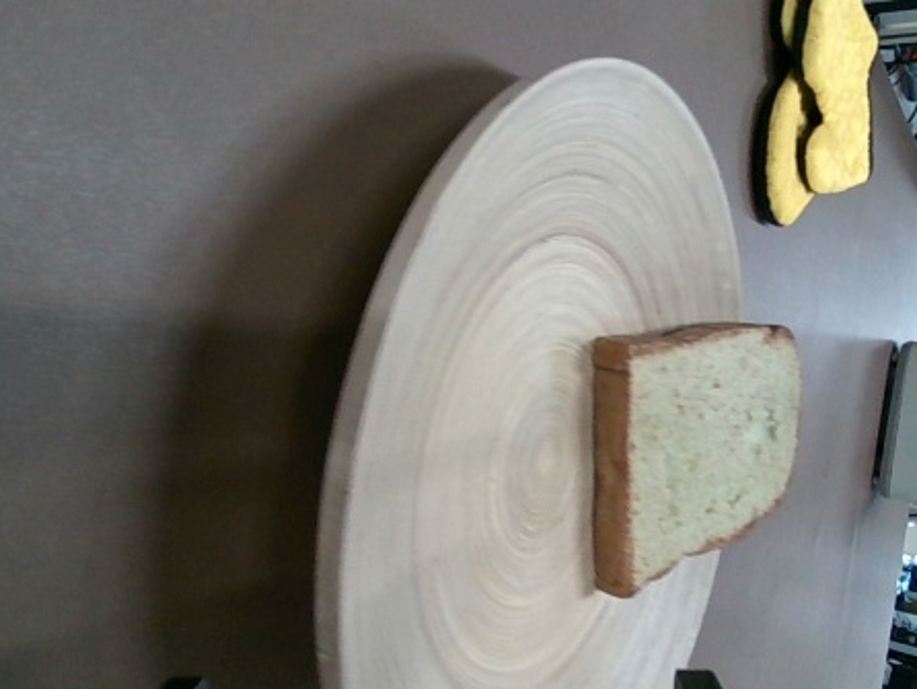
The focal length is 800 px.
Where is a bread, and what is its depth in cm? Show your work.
Pixel: (698, 402)
Endpoints: (695, 325), (697, 552)
Apparent size = √((697 - 695)² + (552 - 325)²) = 227 px
True size ≈ 11.0 cm
Depth = focal length × true size / apparent size = 800 × 11.0 / 227 = 38.8 cm
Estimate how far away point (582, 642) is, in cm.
35.9
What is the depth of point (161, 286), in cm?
18.3
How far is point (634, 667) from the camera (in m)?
0.383
